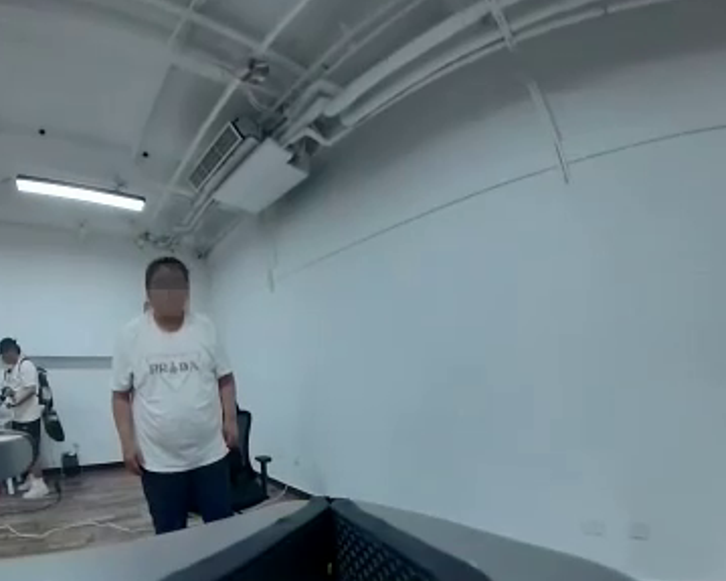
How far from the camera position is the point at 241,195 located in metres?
2.824

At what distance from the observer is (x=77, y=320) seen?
293.5 cm

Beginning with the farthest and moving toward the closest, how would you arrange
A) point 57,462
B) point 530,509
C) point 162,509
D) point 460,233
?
point 57,462, point 460,233, point 530,509, point 162,509

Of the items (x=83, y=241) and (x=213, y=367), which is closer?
(x=213, y=367)

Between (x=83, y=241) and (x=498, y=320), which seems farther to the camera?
(x=83, y=241)

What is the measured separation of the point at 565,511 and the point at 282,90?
10.985ft

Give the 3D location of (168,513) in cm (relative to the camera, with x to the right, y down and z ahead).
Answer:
(-88.9, 99.7, 99.6)

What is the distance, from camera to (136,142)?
8.242 ft

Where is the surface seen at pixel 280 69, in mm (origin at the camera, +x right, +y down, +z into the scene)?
(-605, -1782, 2203)

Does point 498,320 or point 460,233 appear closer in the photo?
point 498,320

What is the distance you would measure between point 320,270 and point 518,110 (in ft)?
6.068

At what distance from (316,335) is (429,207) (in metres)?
1.349

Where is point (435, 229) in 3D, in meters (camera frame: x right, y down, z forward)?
(0.459, -0.388, 1.954)

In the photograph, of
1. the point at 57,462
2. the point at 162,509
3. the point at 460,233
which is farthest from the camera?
the point at 57,462

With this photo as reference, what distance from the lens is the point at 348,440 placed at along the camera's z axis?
211.9cm

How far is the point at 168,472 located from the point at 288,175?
242.8 cm

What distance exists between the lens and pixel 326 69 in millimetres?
2061

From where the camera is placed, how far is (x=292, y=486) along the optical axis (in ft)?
8.071

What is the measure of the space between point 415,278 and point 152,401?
64.64 inches

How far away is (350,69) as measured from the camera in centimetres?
215.6

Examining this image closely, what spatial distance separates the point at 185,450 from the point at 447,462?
4.717ft

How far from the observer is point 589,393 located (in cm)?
122.0

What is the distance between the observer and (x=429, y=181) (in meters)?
2.032
